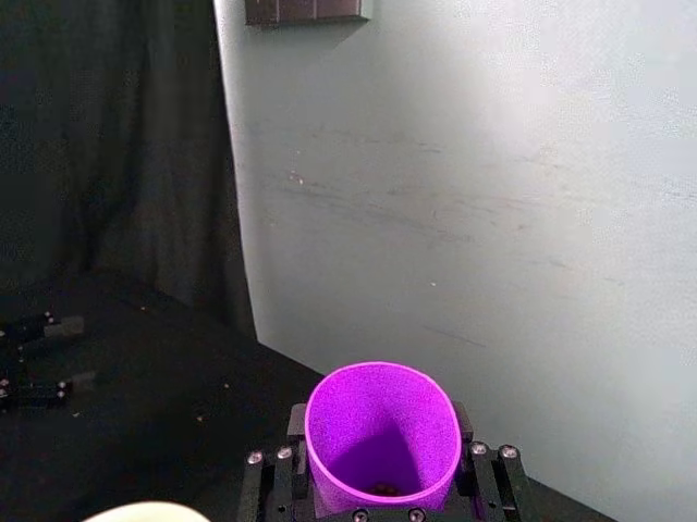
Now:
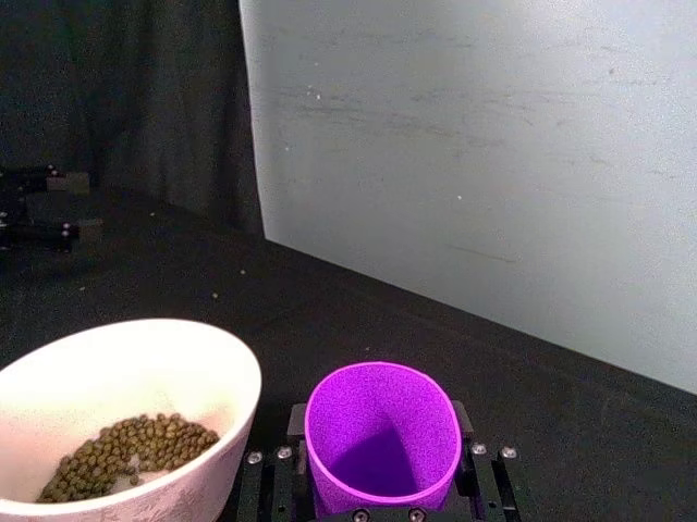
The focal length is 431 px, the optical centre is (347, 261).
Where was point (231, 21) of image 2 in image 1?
[218, 114]
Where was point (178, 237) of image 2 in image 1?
[165, 339]
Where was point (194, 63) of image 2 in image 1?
[183, 152]
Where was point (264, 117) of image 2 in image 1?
[250, 195]
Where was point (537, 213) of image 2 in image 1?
[504, 305]
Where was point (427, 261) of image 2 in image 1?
[405, 339]
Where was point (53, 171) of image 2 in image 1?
[50, 318]
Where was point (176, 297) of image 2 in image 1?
[162, 419]
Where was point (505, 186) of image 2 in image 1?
[475, 278]
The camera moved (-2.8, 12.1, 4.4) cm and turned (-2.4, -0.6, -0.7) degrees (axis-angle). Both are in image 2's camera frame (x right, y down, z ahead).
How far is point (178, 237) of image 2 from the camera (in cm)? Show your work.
Same point in image 1: (165, 339)
Lens distortion: small
With the camera's turn undone = (165, 339) rotated by (2.4, 0.6, 0.7) degrees = (171, 318)
Disparity in y = 318 - 237 = 81 px
Pixels from centre = 318 - 261 = 57 px
Depth = (focal length × move down - pixels from centre × move ahead) / disparity = (431 × 12.1 - 57 × 4.4) / 81 = (5215.1 - 250.8) / 81 = 4964.3 / 81 = 61.3 cm
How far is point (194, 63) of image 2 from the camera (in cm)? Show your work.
Same point in image 1: (183, 152)
Lens distortion: small
With the camera's turn undone = (183, 152) rotated by (2.4, 0.6, 0.7) degrees = (188, 131)
Disparity in y = 131 - 63 = 68 px
Pixels from centre = 131 - 261 = -130 px
Depth = (focal length × move down - pixels from centre × move ahead) / disparity = (431 × 12.1 - (-130) × 4.4) / 68 = (5215.1 - (-572)) / 68 = 5787.1 / 68 = 85.1 cm
